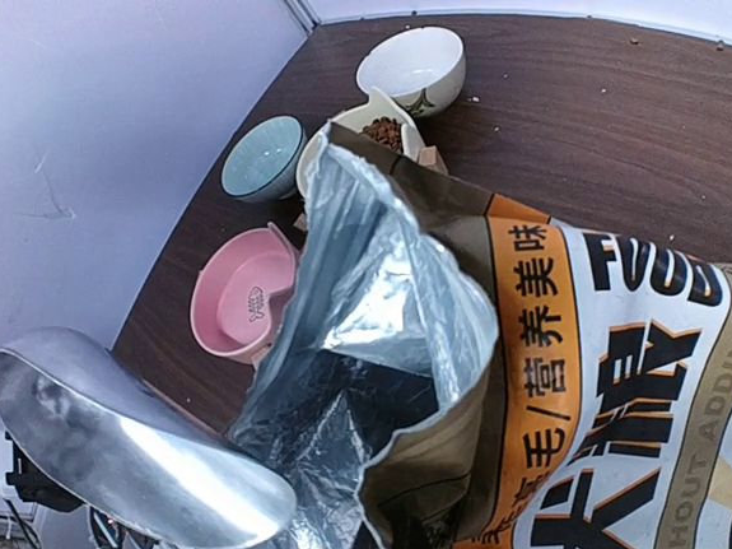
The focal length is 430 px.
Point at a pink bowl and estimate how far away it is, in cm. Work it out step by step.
Location: (242, 299)
Edges: (215, 354), (270, 223)
Size in pixels = √((270 − 215)² + (354 − 223)²) = 142 px
Physical size ≈ 13.2 cm
Distance = focal length × physical size / size in pixels = 430 × 13.2 / 142 = 40.0 cm
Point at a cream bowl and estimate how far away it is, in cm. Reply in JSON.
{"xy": [380, 128], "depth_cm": 40.1}
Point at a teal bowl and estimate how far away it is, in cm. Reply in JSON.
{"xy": [262, 156], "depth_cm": 48.9}
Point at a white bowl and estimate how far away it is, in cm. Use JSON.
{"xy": [411, 66], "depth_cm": 43.6}
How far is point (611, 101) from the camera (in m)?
0.358
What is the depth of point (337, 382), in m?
0.128
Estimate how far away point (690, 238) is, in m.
0.283
